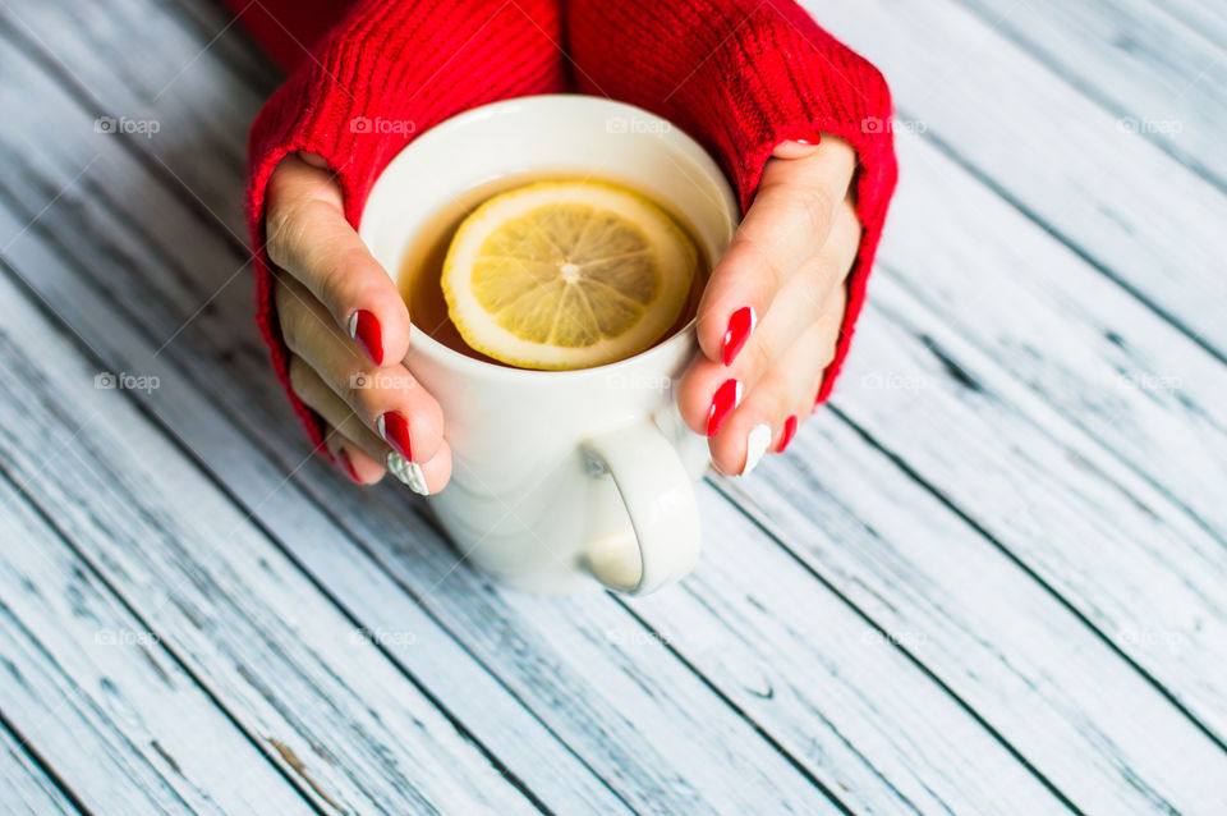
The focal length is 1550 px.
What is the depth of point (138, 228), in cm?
46.6
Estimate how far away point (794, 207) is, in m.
0.36
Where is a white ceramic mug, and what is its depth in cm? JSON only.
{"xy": [582, 425], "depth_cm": 33.1}
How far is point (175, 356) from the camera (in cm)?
44.7
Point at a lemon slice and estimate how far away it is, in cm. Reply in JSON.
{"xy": [568, 274], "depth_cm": 37.0}
